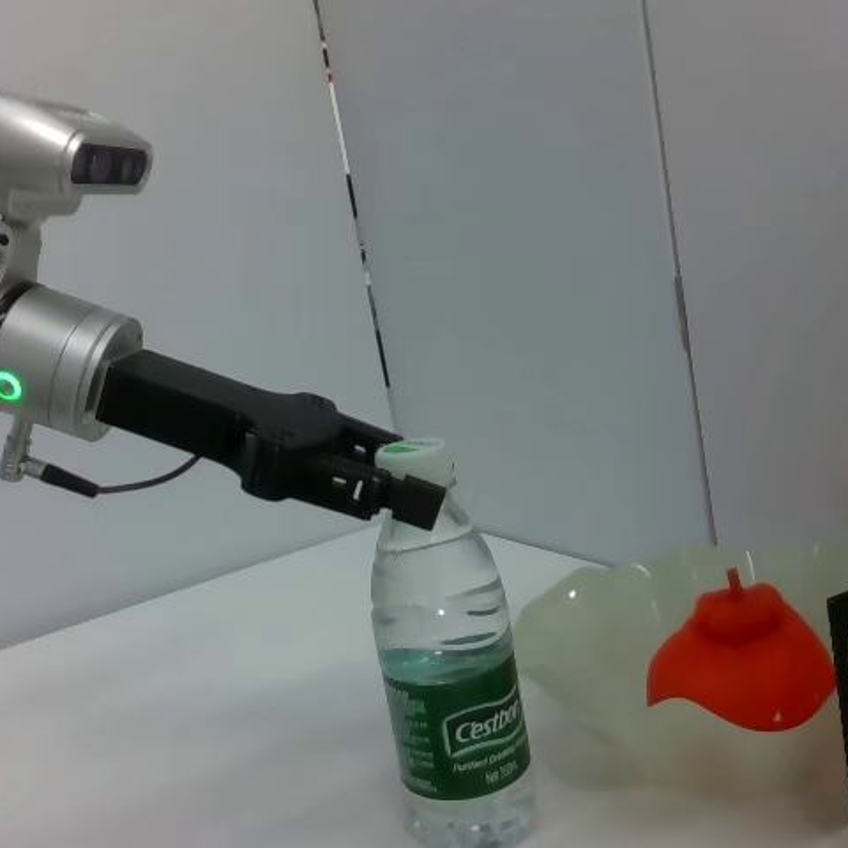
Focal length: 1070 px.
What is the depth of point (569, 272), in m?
0.760
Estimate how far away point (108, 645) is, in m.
0.846
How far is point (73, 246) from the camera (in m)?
0.890
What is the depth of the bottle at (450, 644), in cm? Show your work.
True size ≈ 5.8 cm
Opposite edges: (380, 657), (510, 634)
Size in the image = √((510 - 380)² + (657 - 634)²) = 132 px
Distance from the camera = focal length × true size / size in the image = 1070 × 5.8 / 132 = 47.0 cm
